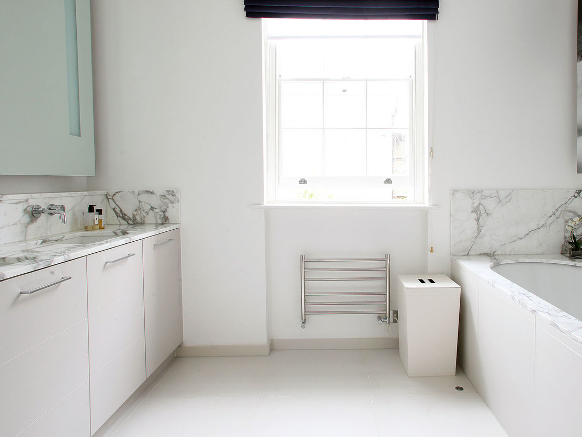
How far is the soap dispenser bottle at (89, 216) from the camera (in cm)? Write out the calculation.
Endpoints: (90, 204), (90, 230)
Physical size ≈ 14.8 cm
Size in the image = 230 − 204 = 26 px
Focal length ≈ 350 px
Depth = focal length × physical size ÷ size in the image = 350 × 14.8 ÷ 26 = 199.2 cm
